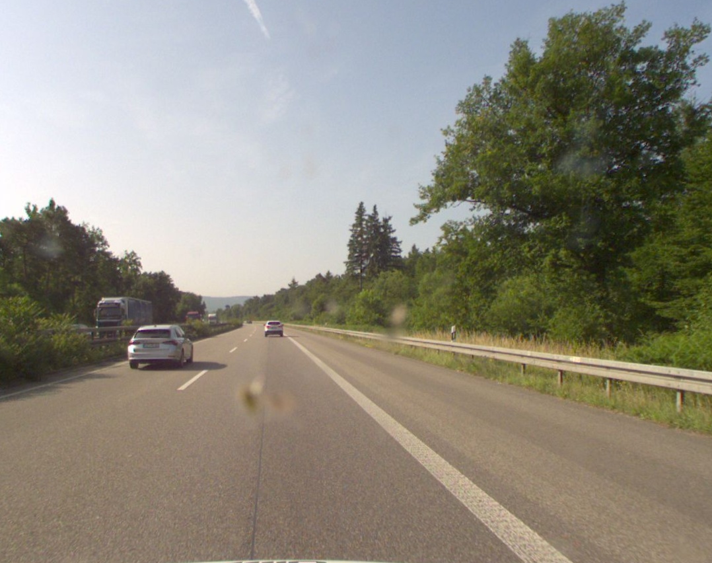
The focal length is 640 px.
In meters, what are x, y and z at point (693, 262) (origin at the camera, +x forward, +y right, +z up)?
(24.40, 11.48, 0.58)

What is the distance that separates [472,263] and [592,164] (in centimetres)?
726

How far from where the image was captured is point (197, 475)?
617 cm

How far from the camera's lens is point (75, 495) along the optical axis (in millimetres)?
5342

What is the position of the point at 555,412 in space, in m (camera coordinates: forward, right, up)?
(11.00, 3.17, -2.15)

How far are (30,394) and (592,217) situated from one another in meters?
24.7

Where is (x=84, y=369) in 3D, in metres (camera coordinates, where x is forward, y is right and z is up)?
(21.13, -9.56, -3.02)

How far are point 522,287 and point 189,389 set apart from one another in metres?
41.0

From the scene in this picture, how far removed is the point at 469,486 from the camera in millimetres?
6108

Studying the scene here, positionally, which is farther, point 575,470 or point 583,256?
point 583,256

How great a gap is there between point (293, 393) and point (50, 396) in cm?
518

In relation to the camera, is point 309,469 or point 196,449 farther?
point 196,449

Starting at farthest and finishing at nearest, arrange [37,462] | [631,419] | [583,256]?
[583,256] > [631,419] > [37,462]

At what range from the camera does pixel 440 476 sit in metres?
6.44

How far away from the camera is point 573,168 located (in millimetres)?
31919

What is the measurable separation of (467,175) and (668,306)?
11.2 meters

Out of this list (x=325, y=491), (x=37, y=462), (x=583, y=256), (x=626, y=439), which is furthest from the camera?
(x=583, y=256)

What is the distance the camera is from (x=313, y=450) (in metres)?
7.48

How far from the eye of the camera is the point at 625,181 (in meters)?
32.2

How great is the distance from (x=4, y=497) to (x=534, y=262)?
30.9 m

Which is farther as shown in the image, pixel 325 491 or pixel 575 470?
pixel 575 470

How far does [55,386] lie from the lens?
1502 centimetres

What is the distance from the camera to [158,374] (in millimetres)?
18406
